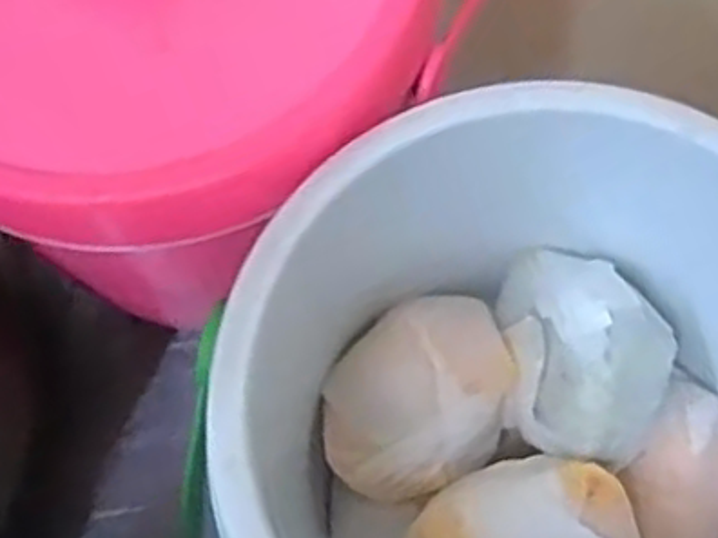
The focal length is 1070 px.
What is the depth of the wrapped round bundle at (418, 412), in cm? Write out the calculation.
Endpoints: (418, 297), (418, 502)
Real size: about 8.4 cm
Apparent size = 502 - 297 = 205 px
Depth = focal length * real size / apparent size = 1070 * 8.4 / 205 = 43.8 cm
